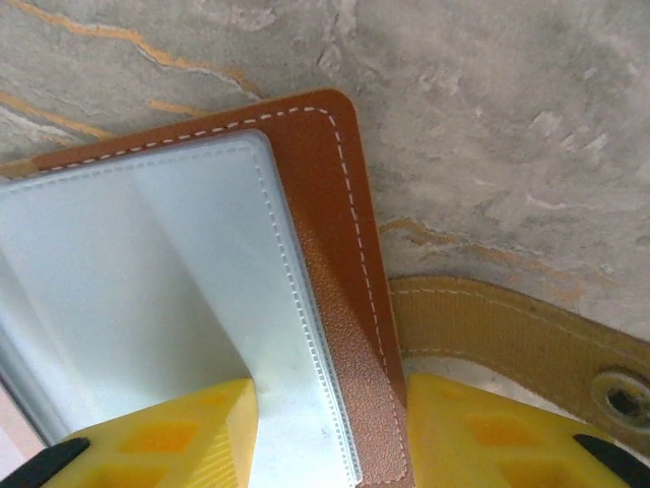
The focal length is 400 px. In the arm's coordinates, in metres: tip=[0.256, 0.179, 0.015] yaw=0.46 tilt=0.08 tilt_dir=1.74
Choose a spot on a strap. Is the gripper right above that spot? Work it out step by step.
Strap: pixel (559, 353)
Where the gripper would land: (330, 394)
Offset right in the image ≈ 0.046 m
Offset up in the image ≈ 0.016 m
Image right, in the arm's axes = (cos(yaw), sin(yaw)) = (cos(0.46), sin(0.46)) = (0.896, 0.444)
Image up, in the arm's axes = (-sin(yaw), cos(yaw)) = (-0.444, 0.896)
Move = offset right · image right + offset up · image up = 0.046 · (0.896, 0.444) + 0.016 · (-0.444, 0.896) = (0.034, 0.035) m
New position = tip + move = (0.256, 0.179) + (0.034, 0.035) = (0.290, 0.214) m
Length of the move = √(0.034² + 0.035²) = 0.049 m
Lined up (within 0.02 m)? 0.049 ≥ 0.02, so no
